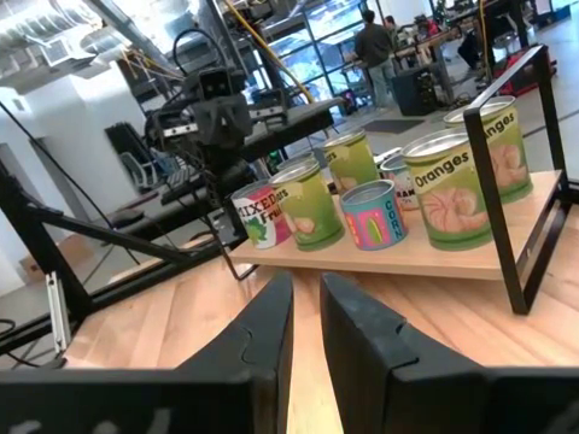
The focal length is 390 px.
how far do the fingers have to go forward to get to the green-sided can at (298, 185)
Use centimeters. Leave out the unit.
36.1
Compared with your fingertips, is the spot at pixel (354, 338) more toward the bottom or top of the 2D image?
bottom
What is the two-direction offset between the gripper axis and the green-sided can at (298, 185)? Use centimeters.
right: 1.9; down: 7.1
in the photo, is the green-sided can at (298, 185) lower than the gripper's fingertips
no
